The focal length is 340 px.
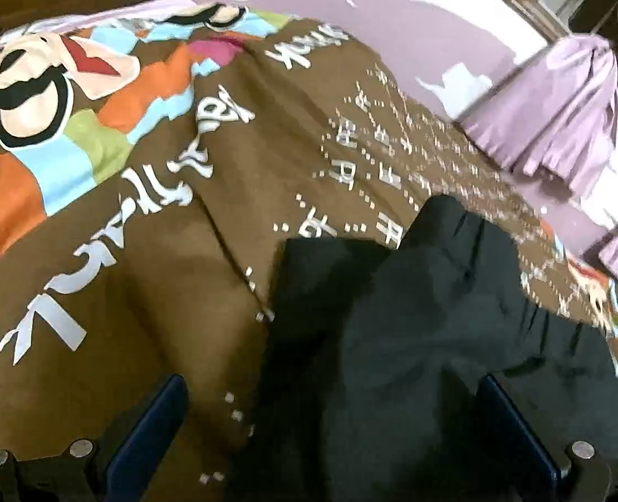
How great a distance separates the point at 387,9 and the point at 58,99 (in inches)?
31.30

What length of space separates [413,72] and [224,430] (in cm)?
93.1

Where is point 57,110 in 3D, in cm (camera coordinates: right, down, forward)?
(-24.1, -13.7, 24.2)

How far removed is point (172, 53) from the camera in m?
0.406

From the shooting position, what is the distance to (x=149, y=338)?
0.156m

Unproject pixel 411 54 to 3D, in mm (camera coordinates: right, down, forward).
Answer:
(263, -525, 773)

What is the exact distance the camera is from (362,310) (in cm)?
12.8

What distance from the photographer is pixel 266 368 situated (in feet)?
0.518

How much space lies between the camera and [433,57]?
760 mm

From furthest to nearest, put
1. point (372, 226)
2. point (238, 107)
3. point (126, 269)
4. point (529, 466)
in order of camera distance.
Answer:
point (238, 107), point (372, 226), point (126, 269), point (529, 466)

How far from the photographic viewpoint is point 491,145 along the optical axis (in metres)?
0.809

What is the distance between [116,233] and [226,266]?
0.264 feet

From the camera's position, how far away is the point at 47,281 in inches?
6.20

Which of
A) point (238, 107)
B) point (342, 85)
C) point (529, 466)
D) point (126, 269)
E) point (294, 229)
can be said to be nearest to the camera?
point (529, 466)

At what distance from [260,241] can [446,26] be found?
844 mm

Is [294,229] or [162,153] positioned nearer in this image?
[294,229]

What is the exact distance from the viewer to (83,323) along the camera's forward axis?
0.488 ft

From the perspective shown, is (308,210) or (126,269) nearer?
(126,269)

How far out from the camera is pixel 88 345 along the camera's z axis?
14.2cm

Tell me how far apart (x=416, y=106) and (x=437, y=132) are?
0.081 meters

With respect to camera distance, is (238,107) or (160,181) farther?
(238,107)

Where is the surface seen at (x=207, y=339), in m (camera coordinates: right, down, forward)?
(-0.050, 0.043, 0.160)

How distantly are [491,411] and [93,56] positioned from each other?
50.2 centimetres
